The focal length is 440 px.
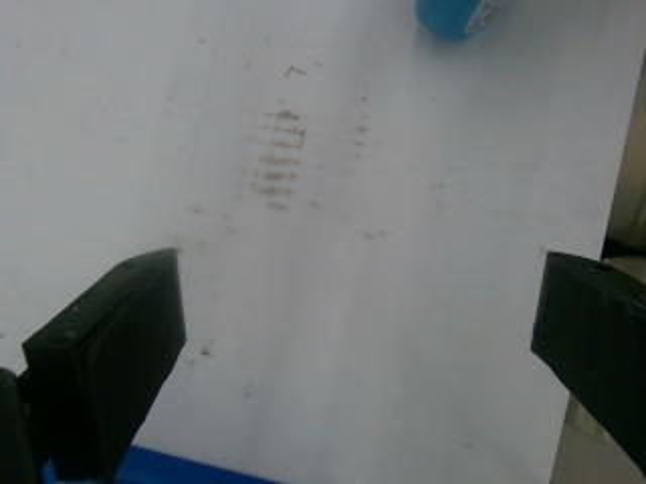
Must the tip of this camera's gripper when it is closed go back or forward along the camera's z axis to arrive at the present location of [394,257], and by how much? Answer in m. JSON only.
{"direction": "forward", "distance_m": 0.204}

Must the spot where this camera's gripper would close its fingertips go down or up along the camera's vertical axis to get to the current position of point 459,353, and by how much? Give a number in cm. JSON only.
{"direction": "down", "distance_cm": 7.3}

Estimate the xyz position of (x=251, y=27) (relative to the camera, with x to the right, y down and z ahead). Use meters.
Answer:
(-0.053, -0.159, 0.322)

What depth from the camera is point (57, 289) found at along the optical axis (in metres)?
0.323

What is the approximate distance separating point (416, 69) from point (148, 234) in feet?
0.758

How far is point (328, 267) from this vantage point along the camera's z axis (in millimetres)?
318

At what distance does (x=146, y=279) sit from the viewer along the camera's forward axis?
0.269ft

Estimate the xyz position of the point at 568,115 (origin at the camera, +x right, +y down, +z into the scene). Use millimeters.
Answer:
(176, -91, 316)

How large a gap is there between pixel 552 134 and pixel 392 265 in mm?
148

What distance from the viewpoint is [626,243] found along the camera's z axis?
0.495 meters

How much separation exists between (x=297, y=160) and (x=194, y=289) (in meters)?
0.121

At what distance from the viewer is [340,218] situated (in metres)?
0.318

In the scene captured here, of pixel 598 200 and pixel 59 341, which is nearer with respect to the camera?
pixel 59 341

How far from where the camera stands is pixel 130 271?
8.6 cm

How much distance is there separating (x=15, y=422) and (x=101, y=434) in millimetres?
15

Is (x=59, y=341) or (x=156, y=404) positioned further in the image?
(x=156, y=404)

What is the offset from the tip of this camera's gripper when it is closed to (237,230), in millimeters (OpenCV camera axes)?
(-70, -16, 206)

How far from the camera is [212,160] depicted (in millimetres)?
321

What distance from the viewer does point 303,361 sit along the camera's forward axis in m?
0.318

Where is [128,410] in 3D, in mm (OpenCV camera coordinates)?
(-33, 29, 74)

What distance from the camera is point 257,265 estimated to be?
1.048 feet

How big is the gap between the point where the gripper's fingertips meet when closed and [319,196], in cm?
20.9

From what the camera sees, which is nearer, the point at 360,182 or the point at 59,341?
the point at 59,341

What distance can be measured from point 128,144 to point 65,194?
0.200 feet

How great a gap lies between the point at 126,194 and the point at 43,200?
64 millimetres
